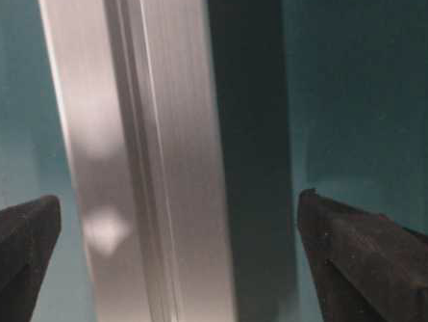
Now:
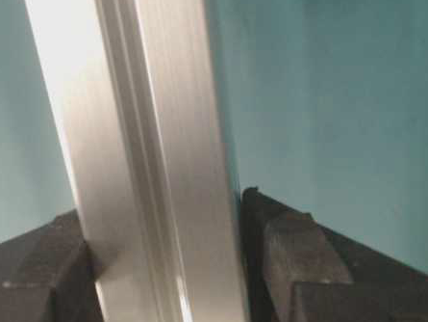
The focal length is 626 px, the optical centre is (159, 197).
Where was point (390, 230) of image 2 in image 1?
out of view
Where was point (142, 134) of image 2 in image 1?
moved
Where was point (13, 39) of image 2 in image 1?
out of view
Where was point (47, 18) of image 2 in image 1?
out of view
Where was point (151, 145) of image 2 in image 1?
moved
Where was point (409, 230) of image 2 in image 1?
out of view
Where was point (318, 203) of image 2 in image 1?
out of view
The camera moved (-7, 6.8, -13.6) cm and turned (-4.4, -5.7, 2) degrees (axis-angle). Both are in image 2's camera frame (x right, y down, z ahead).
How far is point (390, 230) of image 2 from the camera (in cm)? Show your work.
In image 1: out of view, so can't triangulate
Depth by eye ≈ 35.2 cm
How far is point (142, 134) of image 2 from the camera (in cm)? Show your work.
In image 1: it moved, so can't triangulate
Depth by eye ≈ 11.9 cm
